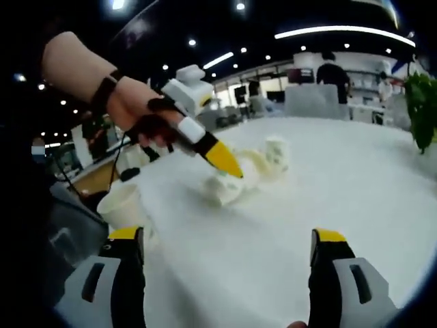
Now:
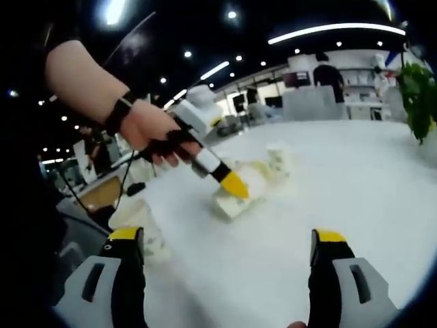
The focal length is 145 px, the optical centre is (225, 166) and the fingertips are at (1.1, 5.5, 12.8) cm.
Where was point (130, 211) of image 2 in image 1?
[120, 196]
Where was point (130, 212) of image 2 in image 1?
[120, 198]
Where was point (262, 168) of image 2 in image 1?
[259, 159]
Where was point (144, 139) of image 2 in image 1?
[130, 118]
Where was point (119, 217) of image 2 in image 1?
[109, 202]
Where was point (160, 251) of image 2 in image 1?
[150, 239]
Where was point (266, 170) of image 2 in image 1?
[263, 161]
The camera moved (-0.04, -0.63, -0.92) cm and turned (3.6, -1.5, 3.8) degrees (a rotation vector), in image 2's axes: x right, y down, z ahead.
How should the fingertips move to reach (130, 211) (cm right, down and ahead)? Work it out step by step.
Match in image 1: (120, 196)
Lens distortion: too large to triangulate
Depth ≈ 18.0 cm
Right of the camera ≈ -14.7 cm
Down from the camera ≈ 7.0 cm
Offset = (right, down, depth) - fingertips = (-14.7, 7.0, 18.0) - (1.1, 5.5, 12.8) = (-15.8, 1.5, 5.2) cm
If I closed now, would that point be between the fingertips? no
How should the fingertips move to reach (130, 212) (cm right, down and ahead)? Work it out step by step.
Match in image 1: (120, 198)
Lens distortion: too large to triangulate
Depth ≈ 17.9 cm
Right of the camera ≈ -14.6 cm
Down from the camera ≈ 7.2 cm
Offset = (right, down, depth) - fingertips = (-14.6, 7.2, 17.9) - (1.1, 5.5, 12.8) = (-15.7, 1.7, 5.1) cm
If I closed now, would that point be between the fingertips? no
